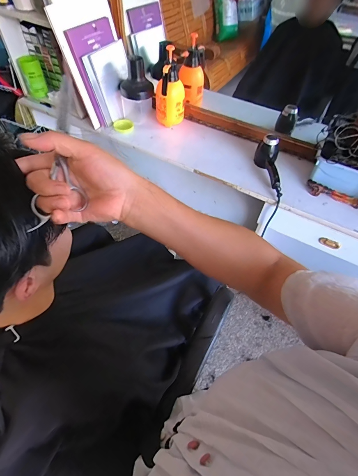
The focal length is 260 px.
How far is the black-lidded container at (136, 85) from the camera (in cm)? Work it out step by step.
Opposite edges: (131, 55), (141, 122)
Physical size ≈ 31.0 cm
Apparent size = sqrt((141 - 131)^2 + (122 - 55)^2) = 68 px
Distance from the camera = focal length * physical size / apparent size = 260 * 31.0 / 68 = 118.5 cm
